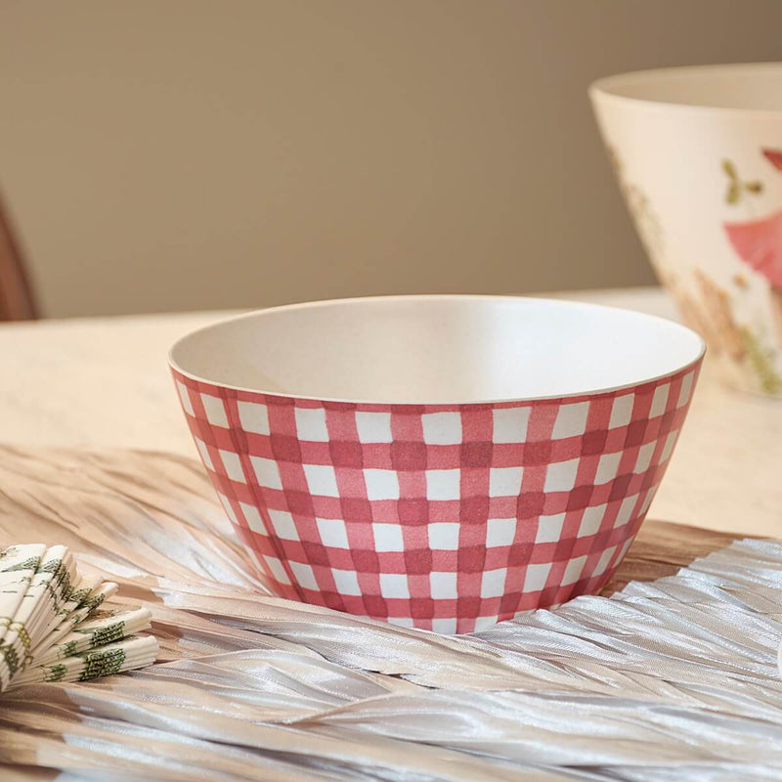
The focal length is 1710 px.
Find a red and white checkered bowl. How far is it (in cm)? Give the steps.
Position in the image: (436, 445)
Opposite edges: (197, 449), (674, 441)
Apparent size = sqrt((674 - 197)^2 + (449 - 441)^2) = 477 px
Real size ≈ 12.5 cm
Depth = focal length * real size / apparent size = 1710 * 12.5 / 477 = 44.8 cm
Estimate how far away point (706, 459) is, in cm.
63.7
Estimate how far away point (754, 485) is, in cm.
60.6
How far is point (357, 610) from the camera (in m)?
0.453
